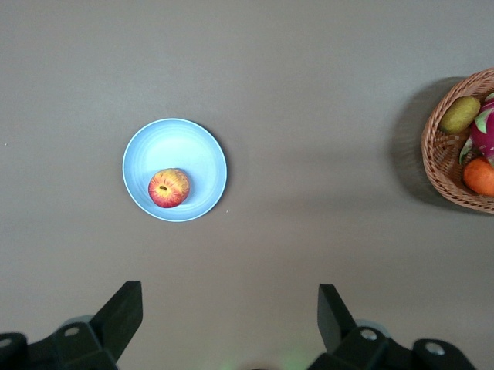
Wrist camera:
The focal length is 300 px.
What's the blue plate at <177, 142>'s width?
Somewhere near 20.2cm.
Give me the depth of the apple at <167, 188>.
53.7cm.
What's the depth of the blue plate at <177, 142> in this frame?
The depth is 57.8cm.
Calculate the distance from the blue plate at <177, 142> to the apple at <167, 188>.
Best guess: 9.7cm.
